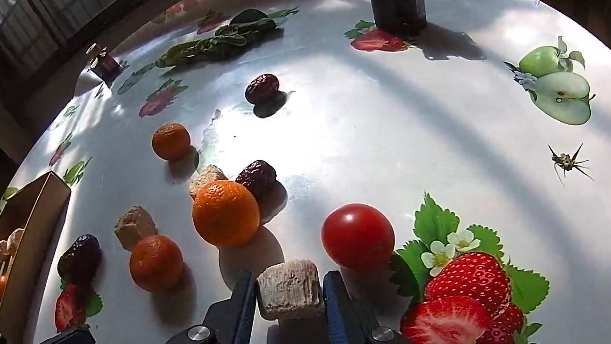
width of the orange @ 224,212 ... 3.5 cm
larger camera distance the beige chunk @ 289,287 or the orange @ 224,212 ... The orange
